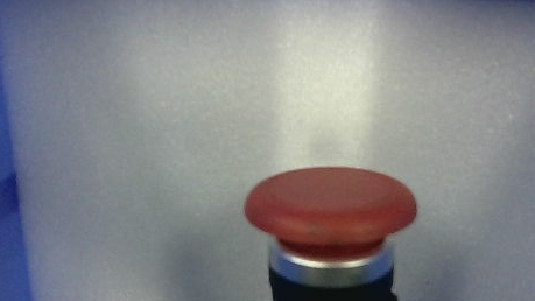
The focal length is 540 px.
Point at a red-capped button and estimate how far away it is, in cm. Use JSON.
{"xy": [325, 211], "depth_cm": 12.6}
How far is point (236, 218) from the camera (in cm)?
15.8
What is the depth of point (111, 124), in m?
0.149
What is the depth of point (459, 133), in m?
0.150
